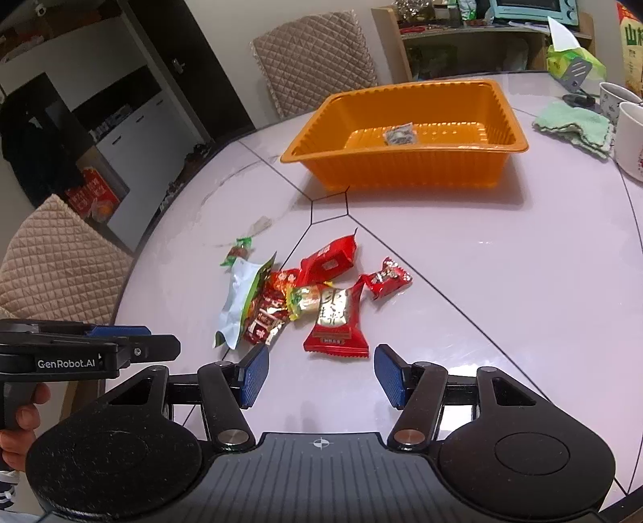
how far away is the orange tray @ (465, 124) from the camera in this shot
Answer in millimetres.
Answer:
378 mm.
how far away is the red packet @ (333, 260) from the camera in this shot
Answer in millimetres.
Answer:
270 mm.
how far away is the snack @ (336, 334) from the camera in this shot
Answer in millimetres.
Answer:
228 mm.
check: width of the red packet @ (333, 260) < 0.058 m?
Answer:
Yes.
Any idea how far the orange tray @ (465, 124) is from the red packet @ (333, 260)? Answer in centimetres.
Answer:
32.1 cm.
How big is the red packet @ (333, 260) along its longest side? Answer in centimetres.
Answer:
6.8 cm.
